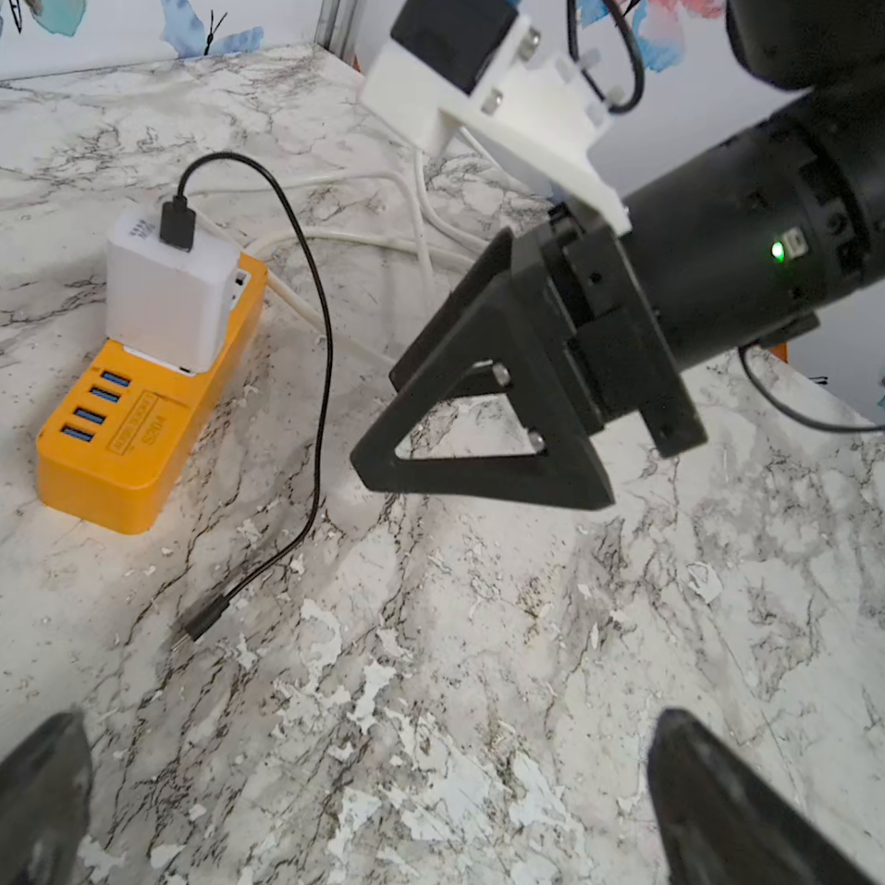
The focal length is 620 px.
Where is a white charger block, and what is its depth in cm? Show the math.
Pixel: (169, 288)
Edges: (106, 268), (228, 314)
Size in the image = √((228 − 106)² + (314 − 268)²) = 130 px
True size ≈ 5.3 cm
Depth = focal length × true size / size in the image = 620 × 5.3 / 130 = 25.3 cm
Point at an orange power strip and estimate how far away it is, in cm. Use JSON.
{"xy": [120, 435], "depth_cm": 25.2}
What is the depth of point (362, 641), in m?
0.262
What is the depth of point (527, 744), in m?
0.255
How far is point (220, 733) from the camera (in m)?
0.222
